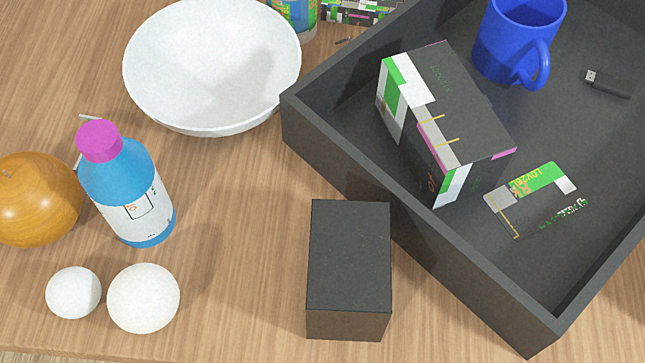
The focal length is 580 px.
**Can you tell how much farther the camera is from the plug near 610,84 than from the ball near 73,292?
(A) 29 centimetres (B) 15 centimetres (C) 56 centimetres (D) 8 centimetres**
B

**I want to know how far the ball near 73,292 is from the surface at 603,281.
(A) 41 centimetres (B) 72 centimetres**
A

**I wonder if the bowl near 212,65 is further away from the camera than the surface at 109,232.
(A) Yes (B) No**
A

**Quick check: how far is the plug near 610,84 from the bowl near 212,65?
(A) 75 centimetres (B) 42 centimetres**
B

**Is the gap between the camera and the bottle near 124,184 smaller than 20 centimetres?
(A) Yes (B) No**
B

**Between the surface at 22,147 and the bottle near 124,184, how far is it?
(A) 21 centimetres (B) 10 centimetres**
A

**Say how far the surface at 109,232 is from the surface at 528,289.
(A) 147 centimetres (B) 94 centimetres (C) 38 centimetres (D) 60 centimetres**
C

